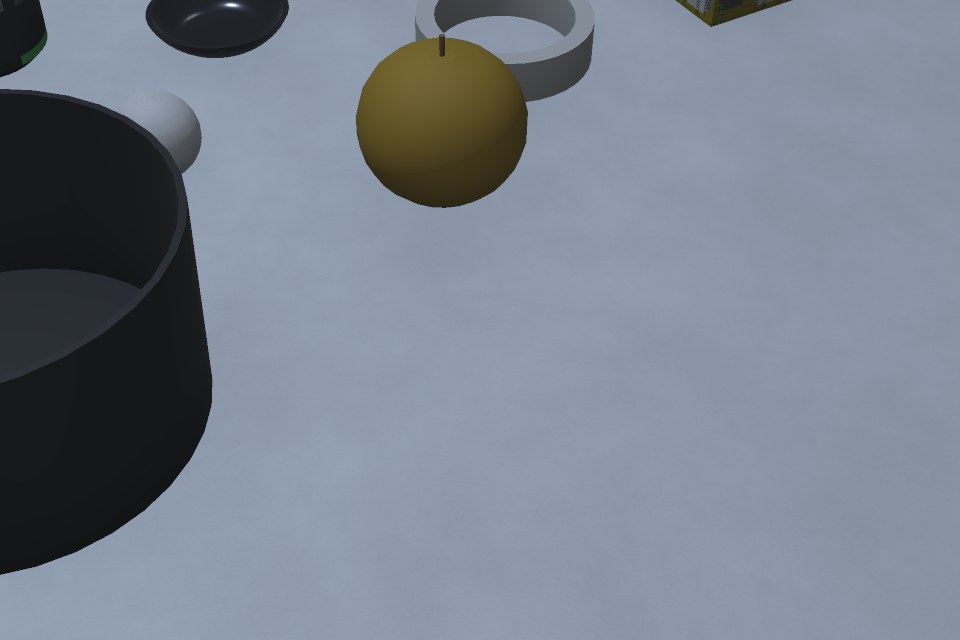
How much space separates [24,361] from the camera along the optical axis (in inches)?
21.39

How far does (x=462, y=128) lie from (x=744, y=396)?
16.7cm

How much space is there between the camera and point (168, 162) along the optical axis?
49.3 centimetres

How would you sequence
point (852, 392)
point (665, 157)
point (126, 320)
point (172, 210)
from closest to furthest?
point (126, 320)
point (172, 210)
point (852, 392)
point (665, 157)

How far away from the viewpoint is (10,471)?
1.437ft

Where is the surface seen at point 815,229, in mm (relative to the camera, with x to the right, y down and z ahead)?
(157, -42, 619)

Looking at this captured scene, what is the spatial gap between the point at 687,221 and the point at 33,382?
321 millimetres

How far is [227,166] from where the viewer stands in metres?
0.646

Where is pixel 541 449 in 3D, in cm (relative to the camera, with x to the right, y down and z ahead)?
(2.4, 5.1, 51.9)

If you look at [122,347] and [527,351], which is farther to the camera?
[527,351]

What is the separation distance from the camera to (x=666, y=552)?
0.485 m

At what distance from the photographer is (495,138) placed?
22.97 inches

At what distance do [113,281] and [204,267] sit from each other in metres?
0.040

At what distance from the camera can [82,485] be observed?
46.1cm

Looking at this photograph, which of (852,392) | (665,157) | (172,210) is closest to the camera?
(172,210)

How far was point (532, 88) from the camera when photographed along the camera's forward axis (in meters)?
0.685

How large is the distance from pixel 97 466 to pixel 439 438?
0.436ft

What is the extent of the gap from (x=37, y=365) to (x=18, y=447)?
0.034 metres

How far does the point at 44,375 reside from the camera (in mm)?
419

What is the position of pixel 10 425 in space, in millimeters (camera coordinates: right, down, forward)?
(-151, 34, 424)

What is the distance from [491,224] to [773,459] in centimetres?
17.9

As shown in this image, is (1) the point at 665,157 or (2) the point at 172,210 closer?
(2) the point at 172,210
